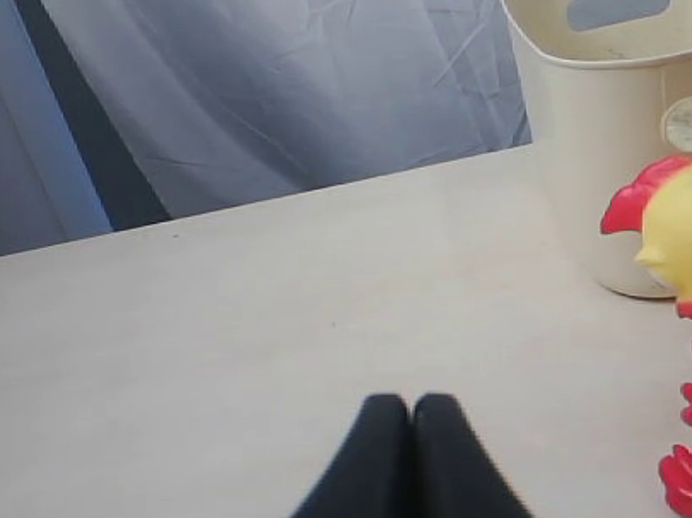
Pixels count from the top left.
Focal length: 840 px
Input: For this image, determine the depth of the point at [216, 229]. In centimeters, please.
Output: Maybe 68.3 centimeters.
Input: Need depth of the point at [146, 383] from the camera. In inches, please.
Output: Depth: 20.3 inches.
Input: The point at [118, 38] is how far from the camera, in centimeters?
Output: It's 88.7 centimeters away.
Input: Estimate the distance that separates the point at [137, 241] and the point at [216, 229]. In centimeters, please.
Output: Around 6.7 centimeters, point to point.
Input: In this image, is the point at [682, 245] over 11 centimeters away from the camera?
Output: yes
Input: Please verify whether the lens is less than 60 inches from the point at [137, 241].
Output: yes
